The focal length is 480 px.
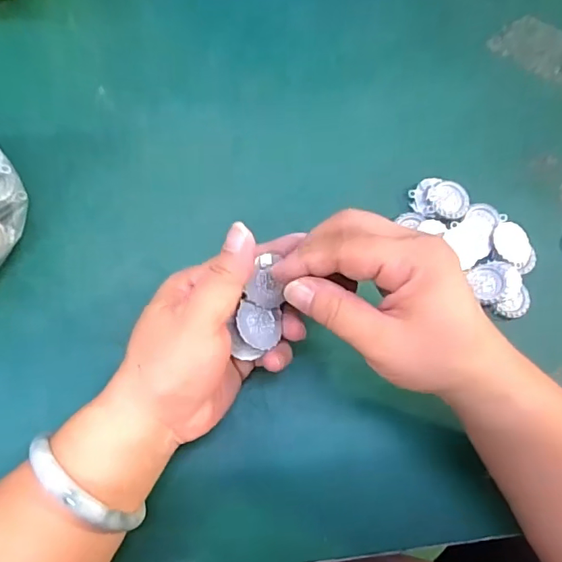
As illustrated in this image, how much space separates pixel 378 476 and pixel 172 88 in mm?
293

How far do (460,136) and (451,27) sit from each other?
9.1 cm

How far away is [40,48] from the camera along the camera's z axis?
362 mm

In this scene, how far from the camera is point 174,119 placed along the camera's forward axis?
0.35 m

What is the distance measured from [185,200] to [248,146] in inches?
2.28

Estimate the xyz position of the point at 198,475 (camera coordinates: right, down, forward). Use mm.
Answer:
(-50, 120, 279)

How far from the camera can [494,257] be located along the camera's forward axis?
1.100 feet

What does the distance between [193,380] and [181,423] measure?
27 millimetres

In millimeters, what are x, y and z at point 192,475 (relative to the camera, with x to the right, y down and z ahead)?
(-54, 120, 279)

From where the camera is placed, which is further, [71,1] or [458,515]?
[71,1]

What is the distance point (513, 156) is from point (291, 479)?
0.28 m

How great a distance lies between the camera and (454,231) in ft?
1.11

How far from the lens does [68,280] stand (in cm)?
31.2

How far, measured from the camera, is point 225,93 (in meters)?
0.36

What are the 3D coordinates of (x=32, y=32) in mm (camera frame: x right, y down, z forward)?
(-168, -162, 365)

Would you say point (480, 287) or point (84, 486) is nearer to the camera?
point (84, 486)

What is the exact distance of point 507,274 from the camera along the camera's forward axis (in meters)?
0.33

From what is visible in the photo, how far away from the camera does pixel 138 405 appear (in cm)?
22.4

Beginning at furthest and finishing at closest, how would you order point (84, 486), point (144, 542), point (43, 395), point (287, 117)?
point (287, 117), point (43, 395), point (144, 542), point (84, 486)

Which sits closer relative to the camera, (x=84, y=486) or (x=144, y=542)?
(x=84, y=486)

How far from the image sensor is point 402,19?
1.318 feet

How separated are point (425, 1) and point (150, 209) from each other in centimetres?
26.4

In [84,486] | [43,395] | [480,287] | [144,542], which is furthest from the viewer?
[480,287]
